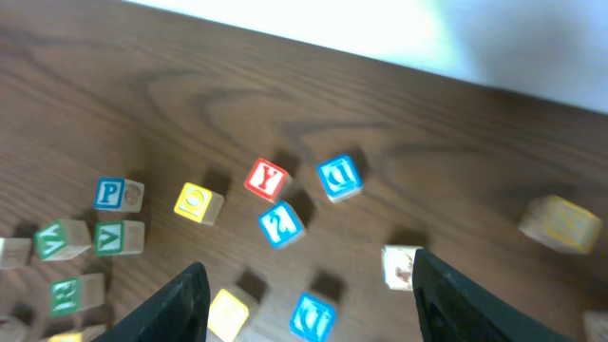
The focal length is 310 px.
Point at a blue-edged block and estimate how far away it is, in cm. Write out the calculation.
Position in the image: (338, 175)
Edges: (331, 159), (348, 197)
Apparent span = sqrt((348 - 331)**2 + (197 - 159)**2) = 42 px
True span ~ 3.5 cm
Distance from the camera = focal length * true span / apparent span = 310 * 3.5 / 42 = 25.8 cm
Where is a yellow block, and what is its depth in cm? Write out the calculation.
Position in the image: (195, 196)
Edges: (187, 216), (200, 187)
Apparent span = sqrt((200 - 187)**2 + (216 - 187)**2) = 32 px
True span ~ 2.9 cm
Distance from the camera = focal length * true span / apparent span = 310 * 2.9 / 32 = 28.1 cm
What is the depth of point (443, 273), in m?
0.08
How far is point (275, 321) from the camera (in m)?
0.27
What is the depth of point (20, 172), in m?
0.35
